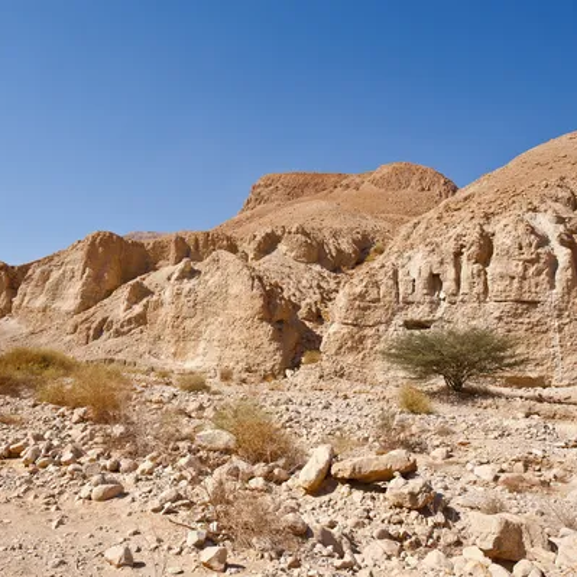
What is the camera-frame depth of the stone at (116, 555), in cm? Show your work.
Edge pixels: (103, 555), (133, 555)
Physical size parallel to the image plane ≈ 22.6 cm
Size in the image = 133 - 103 = 30 px
Focal length ≈ 530 px
Distance = focal length * physical size / size in the image = 530 * 22.6 / 30 = 399.3 cm
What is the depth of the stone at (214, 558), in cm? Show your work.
Edge pixels: (198, 558), (227, 558)
Physical size parallel to the image plane ≈ 22.4 cm
Size in the image = 227 - 198 = 29 px
Distance = focal length * physical size / size in the image = 530 * 22.4 / 29 = 409.4 cm
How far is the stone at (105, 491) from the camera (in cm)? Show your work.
Edge pixels: (90, 496), (123, 487)
Physical size parallel to the image plane ≈ 34.6 cm
Size in the image = sqrt((123 - 90)^2 + (496 - 487)^2) = 34 px
Distance = focal length * physical size / size in the image = 530 * 34.6 / 34 = 539.4 cm
